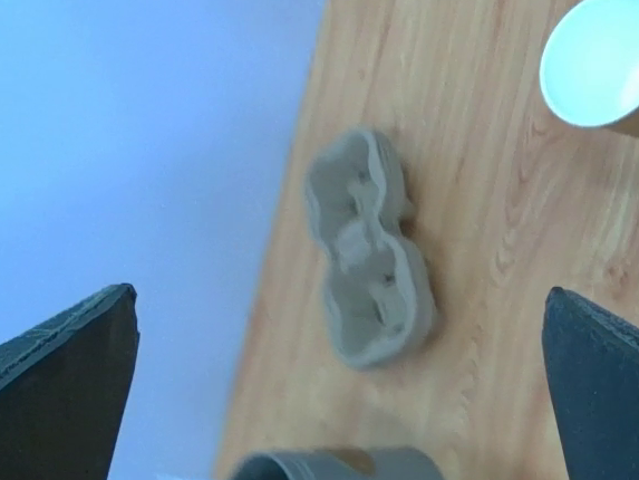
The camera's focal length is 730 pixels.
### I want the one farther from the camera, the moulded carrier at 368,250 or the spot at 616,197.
the moulded carrier at 368,250

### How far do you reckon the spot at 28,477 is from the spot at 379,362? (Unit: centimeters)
around 51.4 cm

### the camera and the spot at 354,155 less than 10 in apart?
no

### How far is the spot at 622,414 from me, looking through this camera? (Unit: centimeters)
around 10.7 cm

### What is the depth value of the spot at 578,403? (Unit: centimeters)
around 12.7 cm

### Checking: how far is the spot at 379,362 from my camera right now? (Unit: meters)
around 0.602 m

